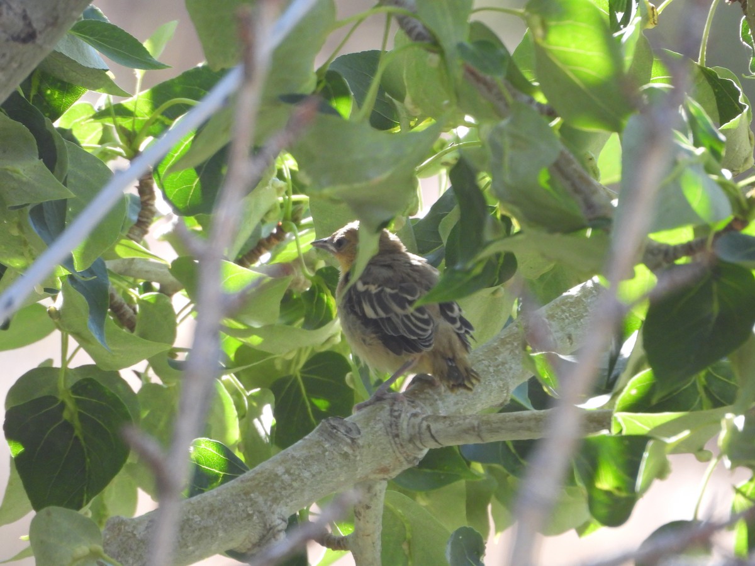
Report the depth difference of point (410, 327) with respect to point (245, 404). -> 13.4 cm.
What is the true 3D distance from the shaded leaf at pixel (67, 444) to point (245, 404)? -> 14.3 cm.
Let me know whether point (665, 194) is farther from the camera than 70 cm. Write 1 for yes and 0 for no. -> 0
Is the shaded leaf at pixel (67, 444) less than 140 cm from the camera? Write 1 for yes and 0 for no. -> 1
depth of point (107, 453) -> 66.3 cm.
